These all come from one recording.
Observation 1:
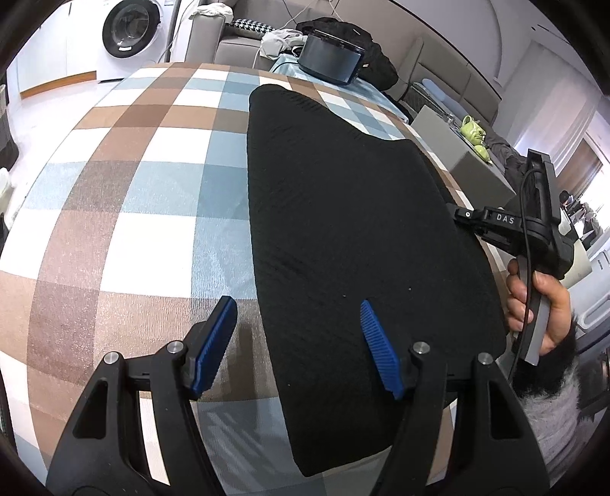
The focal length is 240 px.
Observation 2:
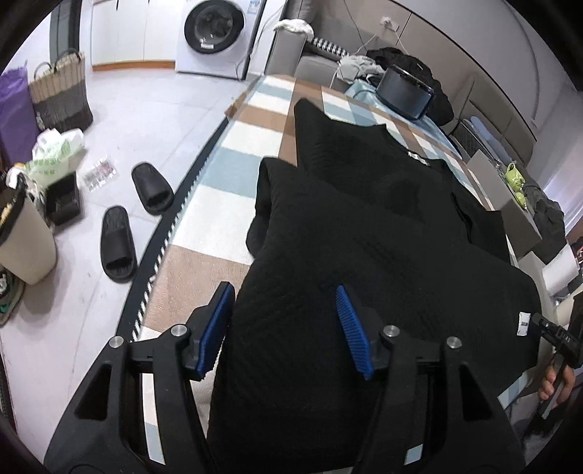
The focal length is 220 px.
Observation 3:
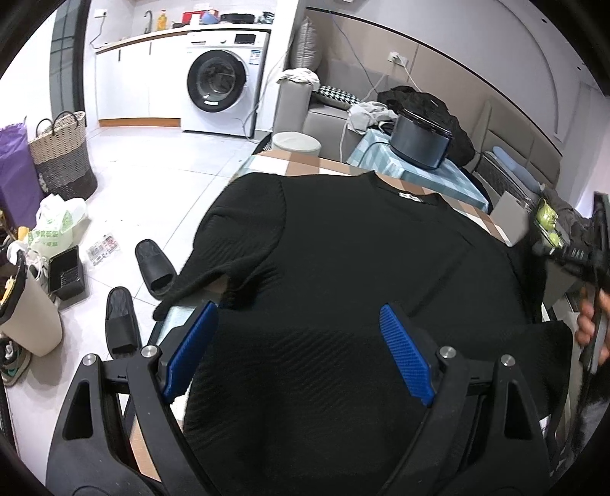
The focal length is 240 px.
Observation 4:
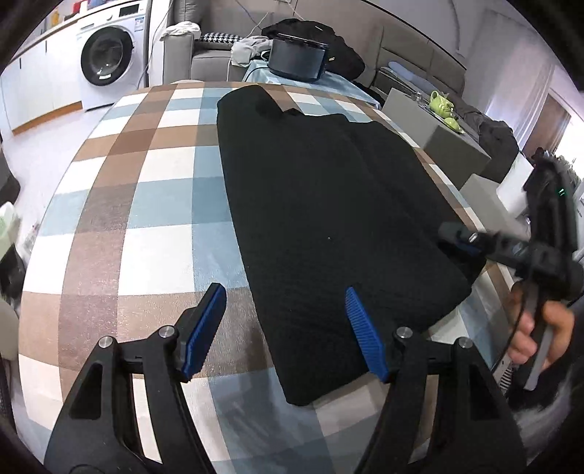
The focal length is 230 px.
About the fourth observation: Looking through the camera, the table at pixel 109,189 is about twenty-one centimetres away.
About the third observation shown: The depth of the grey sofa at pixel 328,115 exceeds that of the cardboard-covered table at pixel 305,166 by ninety-one centimetres.
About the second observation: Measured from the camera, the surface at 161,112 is one hundred thirty-two centimetres away.
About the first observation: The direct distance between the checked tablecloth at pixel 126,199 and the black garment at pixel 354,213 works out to twenty centimetres.
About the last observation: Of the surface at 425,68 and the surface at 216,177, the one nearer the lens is the surface at 216,177.
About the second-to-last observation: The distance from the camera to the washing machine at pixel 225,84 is one hundred sixty-seven centimetres.
